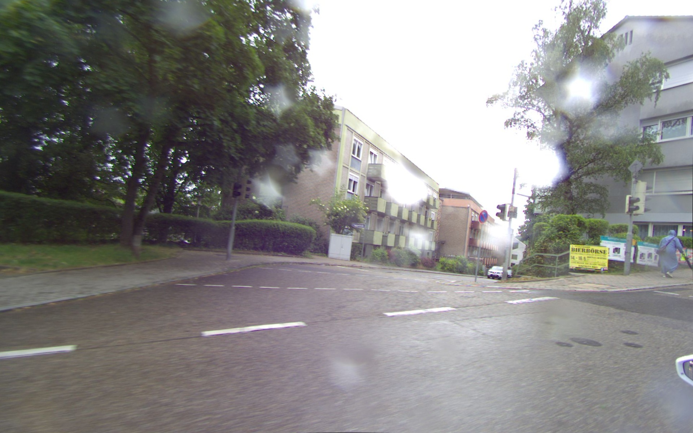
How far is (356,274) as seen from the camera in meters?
11.8

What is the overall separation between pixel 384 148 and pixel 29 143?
25.7 m

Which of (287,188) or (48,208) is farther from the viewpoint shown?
(287,188)

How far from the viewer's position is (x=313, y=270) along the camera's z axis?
42.2 ft

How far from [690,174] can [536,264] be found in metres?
10.8

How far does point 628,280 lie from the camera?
10.4 metres

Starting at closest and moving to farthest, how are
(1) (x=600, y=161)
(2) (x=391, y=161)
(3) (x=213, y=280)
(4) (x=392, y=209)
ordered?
(3) (x=213, y=280) → (1) (x=600, y=161) → (4) (x=392, y=209) → (2) (x=391, y=161)

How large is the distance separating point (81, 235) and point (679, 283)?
64.5ft

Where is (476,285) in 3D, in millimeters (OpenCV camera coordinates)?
(3466, 1749, 9656)

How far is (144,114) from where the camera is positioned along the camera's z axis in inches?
301

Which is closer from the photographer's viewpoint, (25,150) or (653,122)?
(25,150)

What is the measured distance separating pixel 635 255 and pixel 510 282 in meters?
7.03

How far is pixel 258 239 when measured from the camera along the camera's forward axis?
59.5 ft

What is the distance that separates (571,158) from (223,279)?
60.5 feet

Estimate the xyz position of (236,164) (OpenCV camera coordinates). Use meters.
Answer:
(-3.40, -1.59, 10.73)

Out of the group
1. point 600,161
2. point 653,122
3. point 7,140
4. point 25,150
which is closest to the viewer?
point 7,140

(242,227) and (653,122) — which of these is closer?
(242,227)

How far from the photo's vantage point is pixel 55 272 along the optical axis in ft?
26.2

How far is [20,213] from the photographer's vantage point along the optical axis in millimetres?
10707

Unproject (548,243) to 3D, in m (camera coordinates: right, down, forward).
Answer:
(7.77, 0.89, 13.86)

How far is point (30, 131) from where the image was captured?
58.6 feet

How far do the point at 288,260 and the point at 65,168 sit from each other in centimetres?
1084

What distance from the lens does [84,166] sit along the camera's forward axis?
59.3 feet
